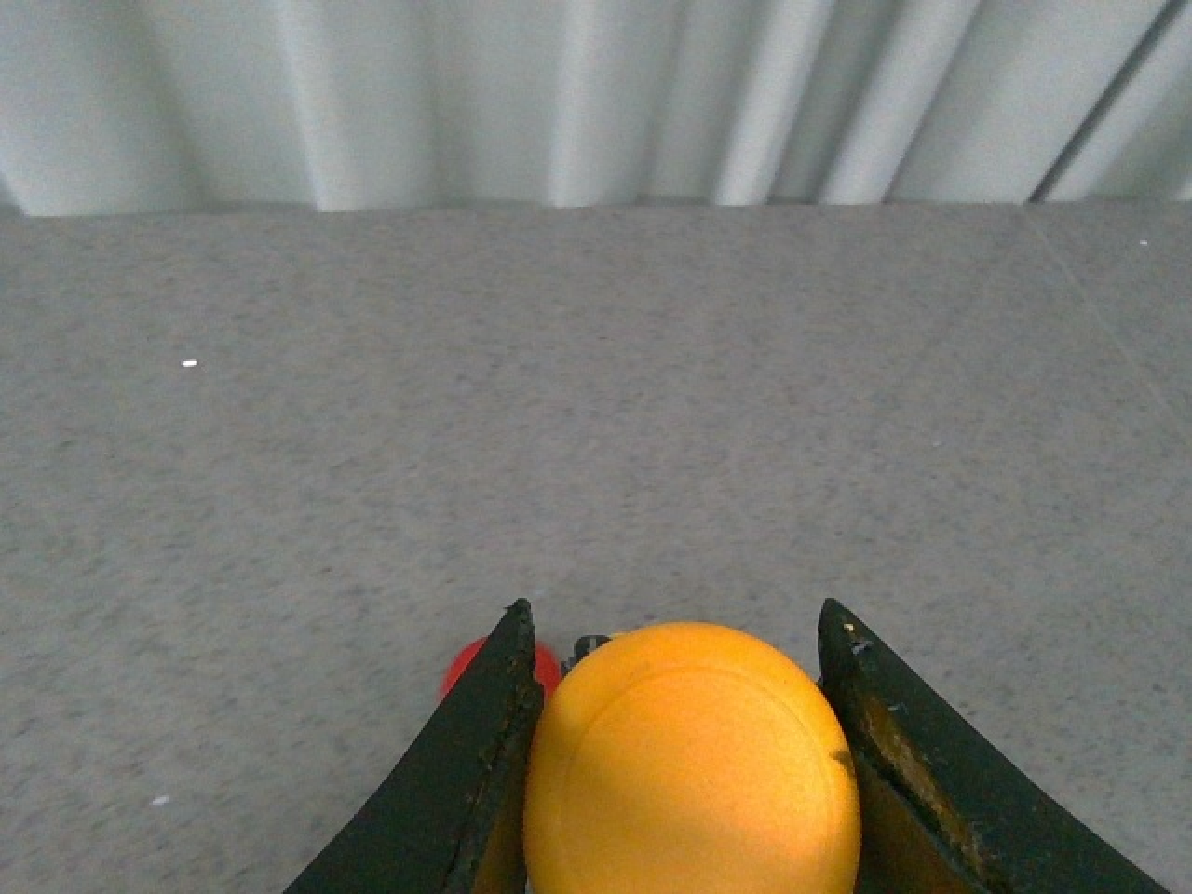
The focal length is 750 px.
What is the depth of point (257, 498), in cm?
33.6
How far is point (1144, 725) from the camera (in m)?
0.323
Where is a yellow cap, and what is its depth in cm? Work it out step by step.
Location: (693, 764)
Opposite edges: (531, 758), (850, 758)
Size in the image = 850 - 531 = 319 px
Physical size ≈ 3.4 cm
Distance from the camera = focal length · physical size / size in the image = 750 · 3.4 / 319 = 8.0 cm
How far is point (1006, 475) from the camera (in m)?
0.394
